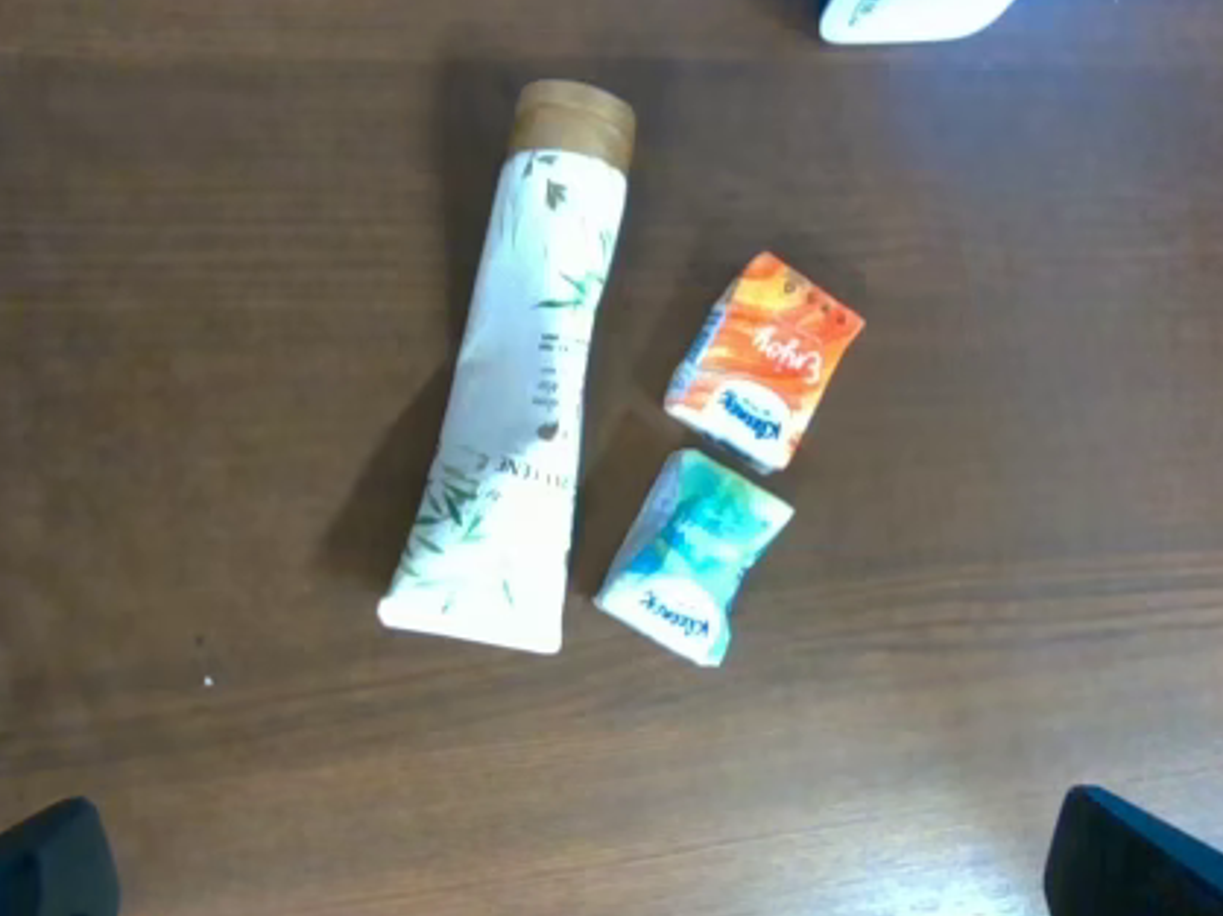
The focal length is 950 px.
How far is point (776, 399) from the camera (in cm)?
38.4
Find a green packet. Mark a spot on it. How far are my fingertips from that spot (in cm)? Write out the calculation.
Where the fingertips would meet: pixel (578, 848), depth ≈ 9.5 cm
Green packet: pixel (706, 528), depth ≈ 36.5 cm
Ahead = object depth - fingertip depth = 36.5 - 9.5 = 27.0 cm
Right of the fingertips ≈ 4.6 cm
Down from the fingertips ≈ -2.8 cm
Total distance = √(ahead² + right² + down²) = √(27.0² + 4.6² + (-2.8)²) = 27.5 cm
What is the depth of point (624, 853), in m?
0.389
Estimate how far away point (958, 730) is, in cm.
42.4
